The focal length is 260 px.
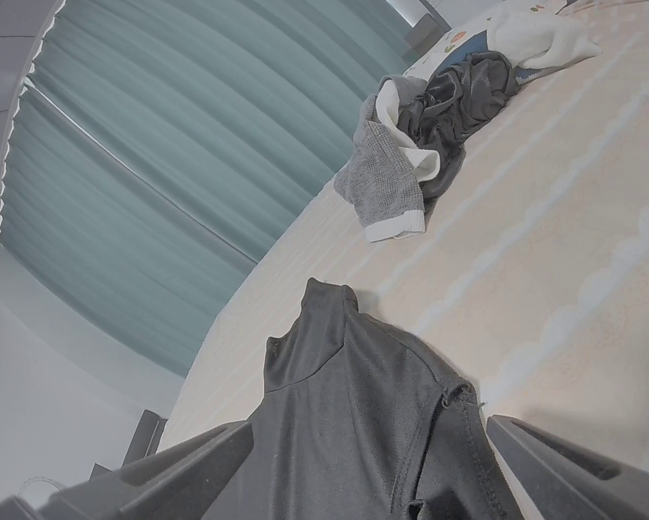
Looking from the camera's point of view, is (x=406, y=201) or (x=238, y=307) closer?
(x=406, y=201)

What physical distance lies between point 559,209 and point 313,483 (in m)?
0.267

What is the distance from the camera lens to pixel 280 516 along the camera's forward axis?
0.481 feet

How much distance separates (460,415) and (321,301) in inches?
9.24

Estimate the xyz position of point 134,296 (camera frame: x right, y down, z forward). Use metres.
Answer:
(-1.612, 0.255, 1.926)

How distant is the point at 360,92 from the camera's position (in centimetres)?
135.7

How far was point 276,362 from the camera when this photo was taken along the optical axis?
1.049ft

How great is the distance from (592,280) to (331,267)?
34.5 cm

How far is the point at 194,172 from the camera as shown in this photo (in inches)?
60.07

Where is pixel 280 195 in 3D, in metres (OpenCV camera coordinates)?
(-0.275, -0.398, 1.591)

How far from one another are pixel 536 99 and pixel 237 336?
0.798 meters

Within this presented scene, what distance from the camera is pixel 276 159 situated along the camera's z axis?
4.937 feet

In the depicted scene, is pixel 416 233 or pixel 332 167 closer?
pixel 416 233

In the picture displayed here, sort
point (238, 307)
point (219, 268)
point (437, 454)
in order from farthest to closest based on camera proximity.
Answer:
point (219, 268) → point (238, 307) → point (437, 454)

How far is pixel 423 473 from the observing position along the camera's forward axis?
97 millimetres

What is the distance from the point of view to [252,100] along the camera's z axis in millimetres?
1364

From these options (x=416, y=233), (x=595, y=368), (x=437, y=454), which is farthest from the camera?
(x=416, y=233)

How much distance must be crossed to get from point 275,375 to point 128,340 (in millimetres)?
2572

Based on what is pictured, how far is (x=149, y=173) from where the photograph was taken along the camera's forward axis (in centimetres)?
149.8

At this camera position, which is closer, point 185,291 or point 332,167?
point 332,167

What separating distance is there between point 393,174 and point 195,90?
1.591 meters

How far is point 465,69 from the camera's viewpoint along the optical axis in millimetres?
279

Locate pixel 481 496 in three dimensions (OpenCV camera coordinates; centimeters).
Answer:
(6.5, 10.1, 6.9)
